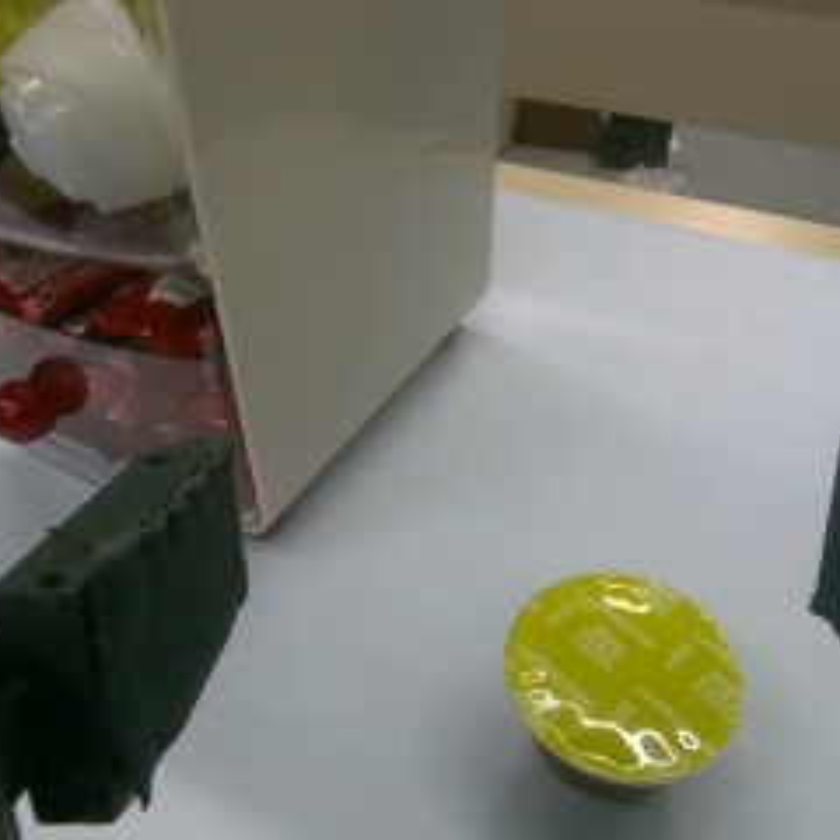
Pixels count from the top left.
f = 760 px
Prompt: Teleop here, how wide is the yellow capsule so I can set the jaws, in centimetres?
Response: 5.2

